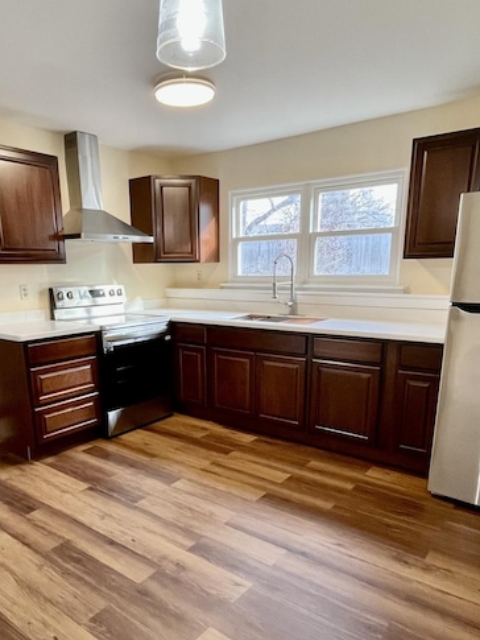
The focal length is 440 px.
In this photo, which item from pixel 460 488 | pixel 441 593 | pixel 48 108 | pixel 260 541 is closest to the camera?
pixel 441 593

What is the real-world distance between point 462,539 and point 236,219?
3.34m

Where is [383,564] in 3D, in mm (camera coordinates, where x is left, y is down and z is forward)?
(-662, 1151, 1978)

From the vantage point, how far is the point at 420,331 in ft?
10.1

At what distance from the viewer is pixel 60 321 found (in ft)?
12.1

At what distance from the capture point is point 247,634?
60.3 inches

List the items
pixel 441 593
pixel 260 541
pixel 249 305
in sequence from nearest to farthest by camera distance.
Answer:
pixel 441 593 → pixel 260 541 → pixel 249 305

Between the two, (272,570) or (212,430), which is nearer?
(272,570)

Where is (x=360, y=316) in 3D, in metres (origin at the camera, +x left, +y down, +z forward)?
(-0.97, 0.01, 3.75)

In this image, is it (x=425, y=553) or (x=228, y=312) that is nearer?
(x=425, y=553)

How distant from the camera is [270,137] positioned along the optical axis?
4.18m

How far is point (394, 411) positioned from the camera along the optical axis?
2.96m

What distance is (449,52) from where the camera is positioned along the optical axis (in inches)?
103

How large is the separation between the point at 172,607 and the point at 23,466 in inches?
69.6

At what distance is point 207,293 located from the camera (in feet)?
15.1

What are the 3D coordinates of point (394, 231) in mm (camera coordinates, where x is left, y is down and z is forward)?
(-1185, -641, 3696)

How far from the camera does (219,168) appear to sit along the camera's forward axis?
464 centimetres

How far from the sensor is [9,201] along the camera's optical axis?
3171mm

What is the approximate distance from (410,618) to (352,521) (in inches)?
27.0

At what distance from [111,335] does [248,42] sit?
6.83ft

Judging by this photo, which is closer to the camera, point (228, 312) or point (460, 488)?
point (460, 488)

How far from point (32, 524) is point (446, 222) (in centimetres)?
309

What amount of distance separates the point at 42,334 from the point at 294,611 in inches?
90.1
